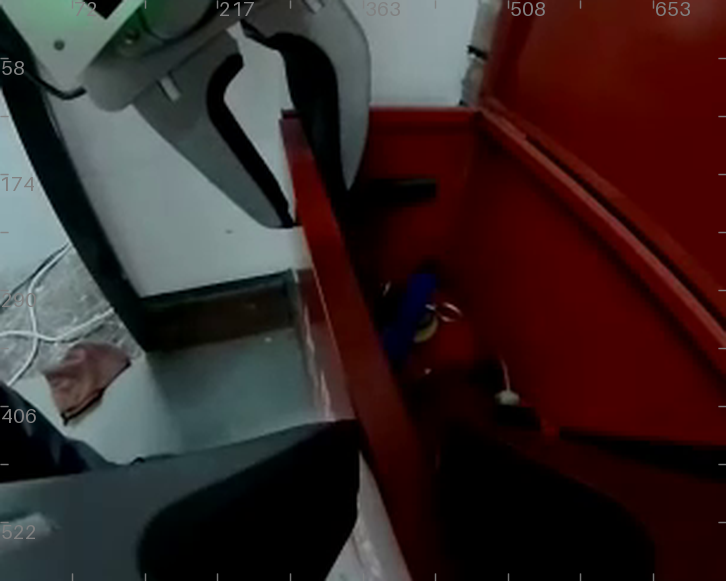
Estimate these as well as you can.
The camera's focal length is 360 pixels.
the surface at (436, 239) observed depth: 392 millimetres
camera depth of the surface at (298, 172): 190 millimetres
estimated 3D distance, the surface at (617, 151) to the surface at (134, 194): 622 millimetres
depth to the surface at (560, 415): 266 millimetres
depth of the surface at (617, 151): 180 millimetres
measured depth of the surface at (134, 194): 510 millimetres
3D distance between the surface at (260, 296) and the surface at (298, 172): 565 millimetres
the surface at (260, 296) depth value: 723 millimetres
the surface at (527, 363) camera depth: 298 millimetres
